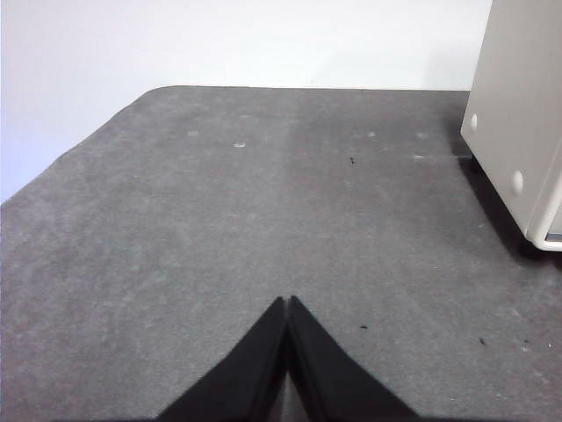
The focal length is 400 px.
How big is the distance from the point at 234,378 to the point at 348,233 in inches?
10.90

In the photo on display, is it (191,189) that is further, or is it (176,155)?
(176,155)

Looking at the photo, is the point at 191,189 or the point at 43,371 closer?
the point at 43,371

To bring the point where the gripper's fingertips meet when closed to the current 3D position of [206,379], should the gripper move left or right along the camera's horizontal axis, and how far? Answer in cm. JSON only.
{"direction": "left", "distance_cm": 1.7}

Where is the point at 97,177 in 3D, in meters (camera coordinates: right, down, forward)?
(-0.207, -0.037, 0.436)

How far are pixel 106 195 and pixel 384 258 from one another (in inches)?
10.94

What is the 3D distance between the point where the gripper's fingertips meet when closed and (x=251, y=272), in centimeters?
18.6

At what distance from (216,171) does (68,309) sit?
0.700 ft

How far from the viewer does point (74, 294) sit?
0.949ft

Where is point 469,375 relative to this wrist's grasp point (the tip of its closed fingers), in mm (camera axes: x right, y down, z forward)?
(105, 66, 110)

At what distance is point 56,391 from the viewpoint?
226 millimetres

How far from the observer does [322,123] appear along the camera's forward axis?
56.4cm

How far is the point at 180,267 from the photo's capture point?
313mm

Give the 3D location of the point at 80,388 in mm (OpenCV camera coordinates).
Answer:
(-118, 101, 228)

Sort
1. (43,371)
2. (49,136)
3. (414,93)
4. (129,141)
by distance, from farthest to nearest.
(49,136) → (414,93) → (129,141) → (43,371)

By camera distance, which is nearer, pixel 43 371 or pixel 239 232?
pixel 43 371

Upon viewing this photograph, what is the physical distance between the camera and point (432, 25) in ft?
2.08

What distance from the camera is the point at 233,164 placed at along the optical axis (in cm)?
45.8

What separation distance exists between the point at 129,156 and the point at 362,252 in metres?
0.31

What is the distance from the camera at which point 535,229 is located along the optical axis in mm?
284

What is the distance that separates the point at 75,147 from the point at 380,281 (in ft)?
1.35

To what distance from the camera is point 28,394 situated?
0.22 m

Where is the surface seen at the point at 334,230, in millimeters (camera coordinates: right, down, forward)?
(41, 17, 352)

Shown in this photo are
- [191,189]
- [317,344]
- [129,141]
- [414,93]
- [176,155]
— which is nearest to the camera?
[317,344]

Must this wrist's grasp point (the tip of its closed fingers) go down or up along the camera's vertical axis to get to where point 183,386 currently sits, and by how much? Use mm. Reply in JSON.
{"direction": "down", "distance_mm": 70}

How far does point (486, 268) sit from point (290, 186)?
19.8 cm

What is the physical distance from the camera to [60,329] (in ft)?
0.86
